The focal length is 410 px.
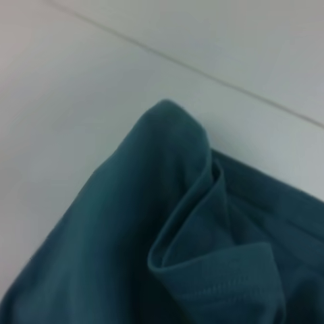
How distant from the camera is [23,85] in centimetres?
35.3

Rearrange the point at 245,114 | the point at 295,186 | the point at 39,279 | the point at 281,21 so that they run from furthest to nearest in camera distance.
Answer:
the point at 281,21, the point at 245,114, the point at 295,186, the point at 39,279

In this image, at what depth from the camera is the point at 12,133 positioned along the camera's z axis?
324 mm

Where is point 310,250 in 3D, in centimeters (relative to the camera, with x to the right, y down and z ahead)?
(9.4, 5.6, 25.9)

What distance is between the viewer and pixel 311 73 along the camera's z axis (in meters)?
0.35

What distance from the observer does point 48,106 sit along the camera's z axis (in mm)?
338

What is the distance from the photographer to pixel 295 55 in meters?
0.36

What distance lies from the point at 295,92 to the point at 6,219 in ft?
0.79

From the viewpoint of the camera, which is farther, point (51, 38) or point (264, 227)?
point (51, 38)

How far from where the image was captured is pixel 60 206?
0.936ft

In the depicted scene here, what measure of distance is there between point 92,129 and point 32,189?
66mm

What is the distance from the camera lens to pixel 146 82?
35.0cm

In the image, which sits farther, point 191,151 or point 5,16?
point 5,16

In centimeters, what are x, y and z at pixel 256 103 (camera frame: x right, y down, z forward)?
(7.6, -4.7, 33.1)

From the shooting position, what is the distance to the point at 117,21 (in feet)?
1.30

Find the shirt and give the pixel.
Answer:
(148,223)

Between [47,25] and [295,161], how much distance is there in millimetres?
264

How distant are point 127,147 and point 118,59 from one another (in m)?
0.14
